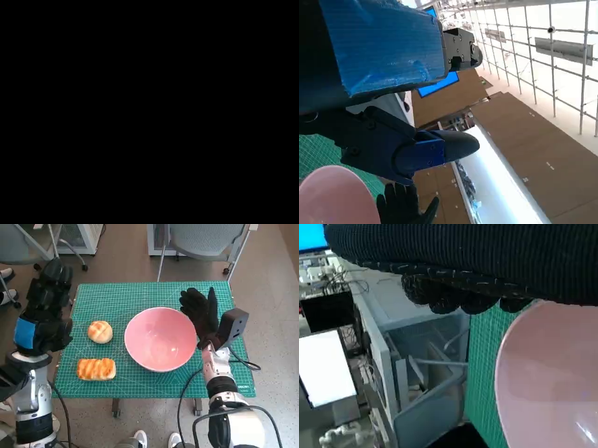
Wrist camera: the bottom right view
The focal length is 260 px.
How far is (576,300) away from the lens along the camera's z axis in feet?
0.184

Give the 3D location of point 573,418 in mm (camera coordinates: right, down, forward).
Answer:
(92, 61, 192)

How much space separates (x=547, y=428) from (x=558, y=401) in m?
0.023

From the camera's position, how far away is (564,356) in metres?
0.171

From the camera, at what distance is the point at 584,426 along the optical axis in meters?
0.190

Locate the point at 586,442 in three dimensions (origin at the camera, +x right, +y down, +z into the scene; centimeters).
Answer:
(10.1, 7.8, 19.0)

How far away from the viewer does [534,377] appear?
184 millimetres

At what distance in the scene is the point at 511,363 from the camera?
18.1cm

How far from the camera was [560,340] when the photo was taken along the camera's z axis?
165 mm

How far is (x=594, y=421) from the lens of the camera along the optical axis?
0.187 meters

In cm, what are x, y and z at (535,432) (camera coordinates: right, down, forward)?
(6.6, 7.3, 19.6)

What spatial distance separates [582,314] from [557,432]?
96 mm

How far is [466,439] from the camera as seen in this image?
133.7 cm

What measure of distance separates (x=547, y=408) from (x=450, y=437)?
48.83 inches

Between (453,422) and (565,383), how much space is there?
4.081 ft

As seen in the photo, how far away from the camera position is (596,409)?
0.183 meters
